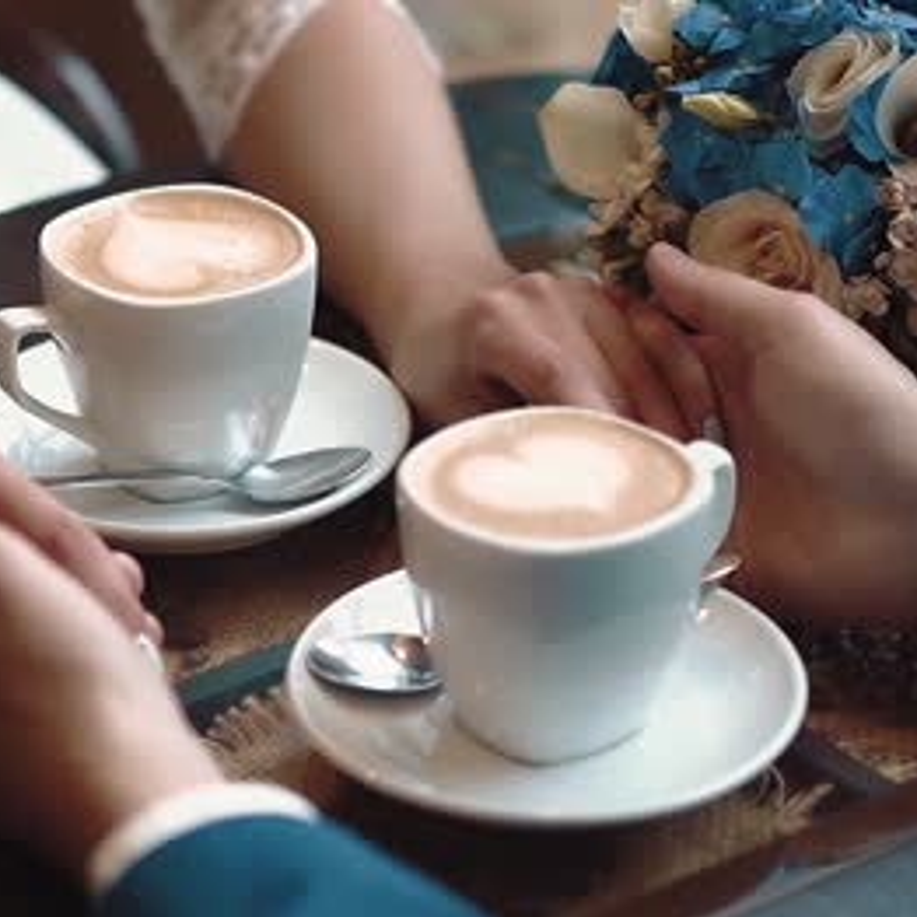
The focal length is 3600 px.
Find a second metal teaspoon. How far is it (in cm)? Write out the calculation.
Location: (414, 649)
Edges: (313, 673), (740, 565)
Apparent size = √((740 - 313)² + (673 - 565)²) = 440 px
True size ≈ 12.9 cm
Distance = focal length · true size / apparent size = 3600 · 12.9 / 440 = 105.5 cm
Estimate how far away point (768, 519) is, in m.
1.12
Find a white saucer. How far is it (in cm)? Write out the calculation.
Location: (600, 789)
Edges: (302, 726), (799, 722)
Apparent size = √((799 - 302)² + (726 - 722)²) = 497 px
True size ≈ 14.1 cm
Distance = focal length · true size / apparent size = 3600 · 14.1 / 497 = 102.1 cm
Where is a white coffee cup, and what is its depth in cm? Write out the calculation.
Location: (558, 568)
Edges: (523, 761), (589, 411)
Apparent size = √((589 - 523)² + (761 - 411)²) = 356 px
True size ≈ 9.8 cm
Distance = focal length · true size / apparent size = 3600 · 9.8 / 356 = 99.1 cm
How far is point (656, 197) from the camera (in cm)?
118.4
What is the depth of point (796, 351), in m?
1.11
